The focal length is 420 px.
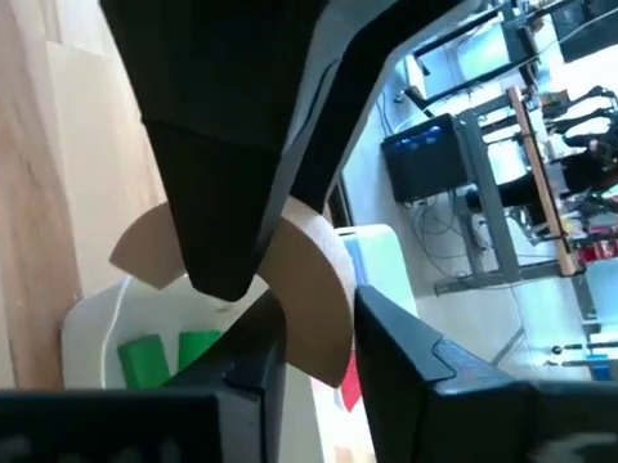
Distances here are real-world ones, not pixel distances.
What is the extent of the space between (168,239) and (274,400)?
0.135ft

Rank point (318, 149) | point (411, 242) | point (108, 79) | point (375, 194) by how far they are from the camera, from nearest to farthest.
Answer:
point (318, 149) < point (108, 79) < point (375, 194) < point (411, 242)

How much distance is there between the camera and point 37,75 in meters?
0.265

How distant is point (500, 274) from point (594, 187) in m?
0.921

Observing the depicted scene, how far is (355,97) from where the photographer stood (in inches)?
4.23

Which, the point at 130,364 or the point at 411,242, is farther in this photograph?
the point at 411,242

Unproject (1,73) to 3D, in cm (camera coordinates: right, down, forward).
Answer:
(-19.2, -9.9, 24.6)

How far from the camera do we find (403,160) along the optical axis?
9.886ft

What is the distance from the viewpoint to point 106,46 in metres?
0.315

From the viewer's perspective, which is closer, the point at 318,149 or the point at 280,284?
the point at 280,284

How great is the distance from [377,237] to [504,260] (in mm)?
2918

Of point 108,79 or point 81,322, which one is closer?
point 81,322

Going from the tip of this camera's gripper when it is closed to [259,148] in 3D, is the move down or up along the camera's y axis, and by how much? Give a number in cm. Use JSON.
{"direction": "up", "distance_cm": 3.1}

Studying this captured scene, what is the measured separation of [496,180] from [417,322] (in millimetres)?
3456

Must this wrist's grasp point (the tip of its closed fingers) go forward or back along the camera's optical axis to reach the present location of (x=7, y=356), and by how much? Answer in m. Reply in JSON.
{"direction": "forward", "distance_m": 0.104}

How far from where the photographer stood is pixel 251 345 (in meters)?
0.072

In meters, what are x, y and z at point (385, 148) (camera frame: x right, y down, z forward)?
(0.547, -0.601, 3.068)

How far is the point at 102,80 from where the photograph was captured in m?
0.305

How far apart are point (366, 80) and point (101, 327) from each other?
0.190m

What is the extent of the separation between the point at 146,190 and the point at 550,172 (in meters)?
3.211

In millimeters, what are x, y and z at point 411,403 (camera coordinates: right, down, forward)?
(16, 27, 67)

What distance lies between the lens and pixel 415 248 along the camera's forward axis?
3060 mm

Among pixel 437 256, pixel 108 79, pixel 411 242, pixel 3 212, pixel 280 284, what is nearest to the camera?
pixel 280 284

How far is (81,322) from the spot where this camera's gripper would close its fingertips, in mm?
182

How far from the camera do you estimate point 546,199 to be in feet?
9.030

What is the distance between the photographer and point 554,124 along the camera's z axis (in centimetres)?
363.5

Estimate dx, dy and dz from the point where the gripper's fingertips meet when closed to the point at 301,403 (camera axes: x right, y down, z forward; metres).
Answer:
(-0.008, 0.101, 0.181)
